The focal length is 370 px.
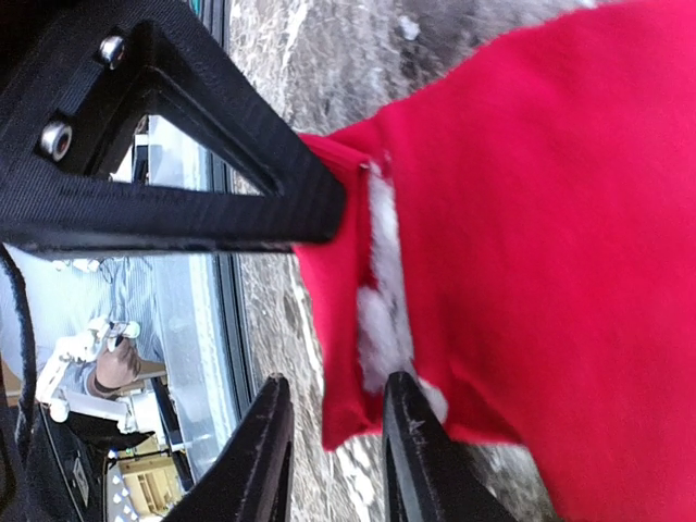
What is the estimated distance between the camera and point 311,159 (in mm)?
84

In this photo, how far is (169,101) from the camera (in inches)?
3.29

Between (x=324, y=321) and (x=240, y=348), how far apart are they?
0.139 m

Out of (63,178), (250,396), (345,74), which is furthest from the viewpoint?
(250,396)

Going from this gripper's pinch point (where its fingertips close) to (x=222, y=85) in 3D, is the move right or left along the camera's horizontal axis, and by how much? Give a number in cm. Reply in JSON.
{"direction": "left", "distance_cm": 2.6}

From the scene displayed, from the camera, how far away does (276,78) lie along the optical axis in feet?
0.455

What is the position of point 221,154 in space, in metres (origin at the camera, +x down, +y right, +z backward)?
(-0.028, -0.030, -0.091)

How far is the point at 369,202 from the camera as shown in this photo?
0.086m

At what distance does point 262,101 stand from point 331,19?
0.169ft

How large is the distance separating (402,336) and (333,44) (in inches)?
3.52

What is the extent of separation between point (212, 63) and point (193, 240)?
39 millimetres

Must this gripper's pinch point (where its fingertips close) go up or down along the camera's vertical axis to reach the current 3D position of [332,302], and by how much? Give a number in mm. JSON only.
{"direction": "up", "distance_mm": 20}

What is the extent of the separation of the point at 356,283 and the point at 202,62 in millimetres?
61

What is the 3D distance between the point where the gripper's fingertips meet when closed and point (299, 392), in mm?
71

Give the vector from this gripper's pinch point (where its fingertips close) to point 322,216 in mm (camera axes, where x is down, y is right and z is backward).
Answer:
(-40, -4, -4)

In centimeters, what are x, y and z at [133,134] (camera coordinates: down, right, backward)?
(-3.7, -5.8, -9.2)

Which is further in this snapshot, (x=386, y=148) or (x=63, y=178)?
(x=386, y=148)

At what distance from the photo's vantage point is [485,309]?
61mm

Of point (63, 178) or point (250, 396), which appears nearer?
point (63, 178)

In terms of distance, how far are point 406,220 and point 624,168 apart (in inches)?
1.73

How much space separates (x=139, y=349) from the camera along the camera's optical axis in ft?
2.838

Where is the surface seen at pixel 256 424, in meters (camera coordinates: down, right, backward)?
(0.028, -0.014, -0.059)

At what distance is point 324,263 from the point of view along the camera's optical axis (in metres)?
0.086

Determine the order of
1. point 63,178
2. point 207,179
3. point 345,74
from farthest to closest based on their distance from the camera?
point 207,179
point 345,74
point 63,178

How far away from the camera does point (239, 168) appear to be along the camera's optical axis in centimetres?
9.0

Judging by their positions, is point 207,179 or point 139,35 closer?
point 139,35

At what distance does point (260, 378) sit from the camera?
0.185 meters
